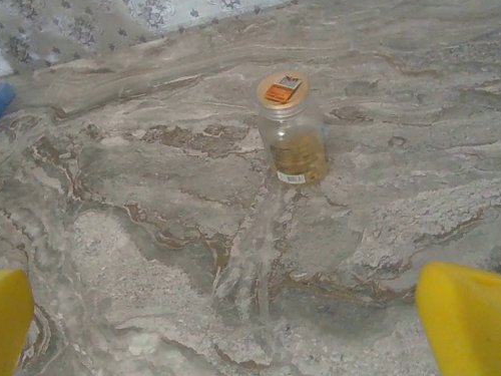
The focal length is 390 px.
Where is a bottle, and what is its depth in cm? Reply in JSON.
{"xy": [291, 118], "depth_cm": 27.7}
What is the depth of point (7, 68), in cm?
64.4
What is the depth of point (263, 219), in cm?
32.5
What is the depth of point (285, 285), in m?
0.283
